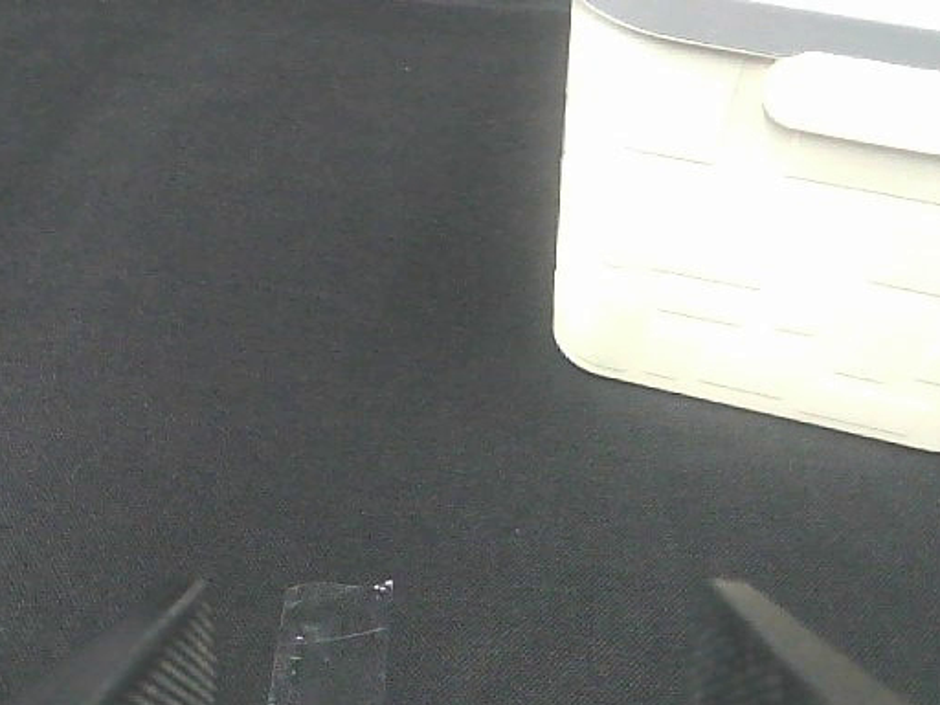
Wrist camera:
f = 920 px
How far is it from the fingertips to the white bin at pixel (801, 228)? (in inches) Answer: From the end effector fingertips to the white bin at pixel (801, 228) it is 11.0 inches.
